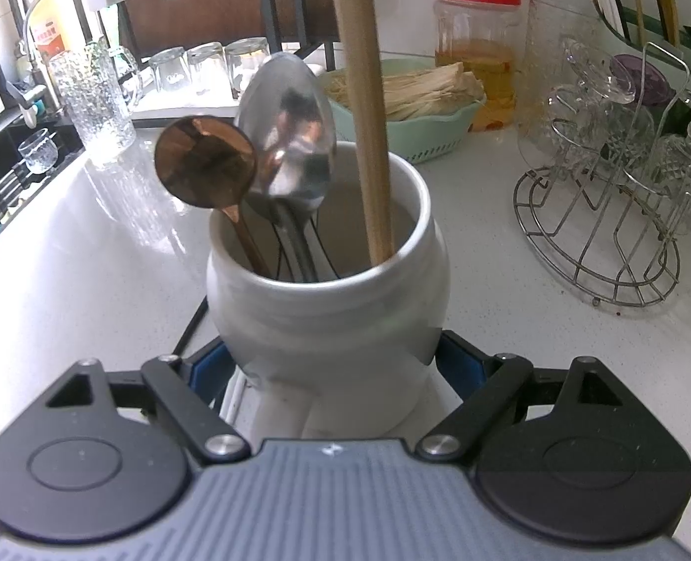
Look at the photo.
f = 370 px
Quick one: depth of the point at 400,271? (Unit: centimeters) 8.6 centimeters.
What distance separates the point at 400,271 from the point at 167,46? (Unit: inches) 21.1 inches.
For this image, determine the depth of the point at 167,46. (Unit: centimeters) 40.7 centimeters.
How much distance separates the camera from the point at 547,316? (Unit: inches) 8.6 inches.
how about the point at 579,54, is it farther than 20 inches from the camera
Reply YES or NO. NO.
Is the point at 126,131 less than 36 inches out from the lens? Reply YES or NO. YES.
